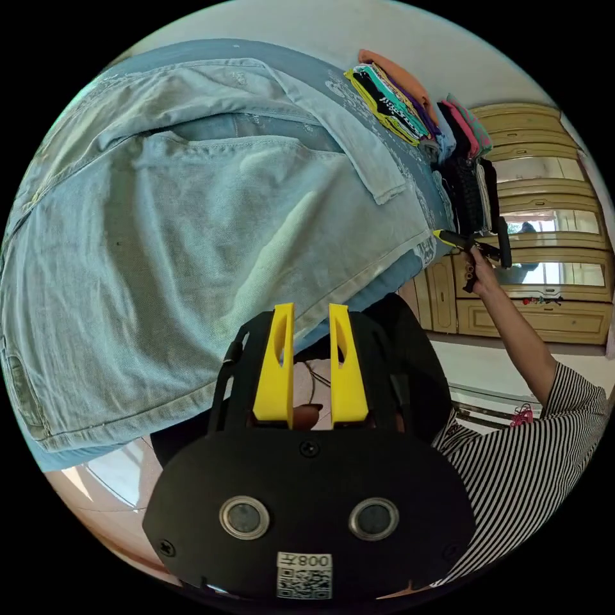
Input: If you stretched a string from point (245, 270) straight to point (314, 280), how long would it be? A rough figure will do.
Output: Approx. 127 mm
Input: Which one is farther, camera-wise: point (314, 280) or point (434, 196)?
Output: Point (434, 196)
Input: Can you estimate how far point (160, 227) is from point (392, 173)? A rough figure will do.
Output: Approx. 707 mm
